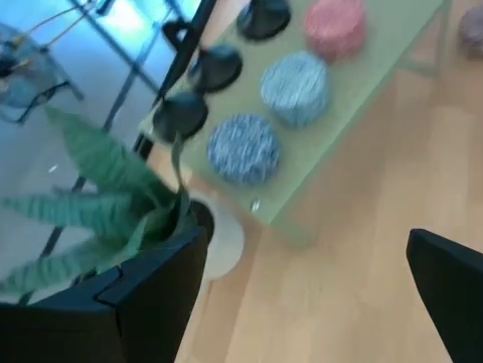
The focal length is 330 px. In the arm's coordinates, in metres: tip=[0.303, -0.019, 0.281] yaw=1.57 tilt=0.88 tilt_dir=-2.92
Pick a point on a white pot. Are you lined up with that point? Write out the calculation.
White pot: pixel (226, 241)
Where the gripper would land if it went straight down: (356, 323)
Gap right in the picture ≈ -0.138 m
Gap up in the picture ≈ 0.091 m
Picture right, in the arm's axes = (cos(yaw), sin(yaw)) = (cos(1.57), sin(1.57)) = (0.001, 1.000)
Picture up, in the arm's axes = (-sin(yaw), cos(yaw)) = (-1.000, 0.001)
Move = gap right × picture right + gap up × picture up = -0.138 × (0.001, 1.000) + 0.091 × (-1.000, 0.001) = (-0.091, -0.138) m
Goal = tip + move = (0.303, -0.019) + (-0.091, -0.138) = (0.212, -0.157) m
Length of the move = √((-0.091)² + (-0.138)²) = 0.165 m
Lined up (within 0.02 m)? 0.165 ≥ 0.02, so no
